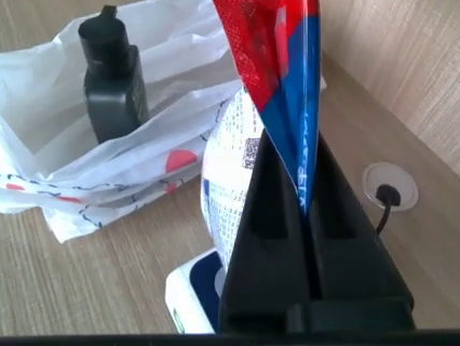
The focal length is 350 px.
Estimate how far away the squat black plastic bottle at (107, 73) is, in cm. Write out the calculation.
Real span ≈ 4.1 cm
Edges: (84, 77), (139, 68)
Span in pixels = √((139 - 84)² + (77 - 68)²) = 56 px
Depth = focal length · real span / span in pixels = 350 · 4.1 / 56 = 25.6 cm
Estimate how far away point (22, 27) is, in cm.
42.4
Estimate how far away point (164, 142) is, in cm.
27.9
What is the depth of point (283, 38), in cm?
9.4
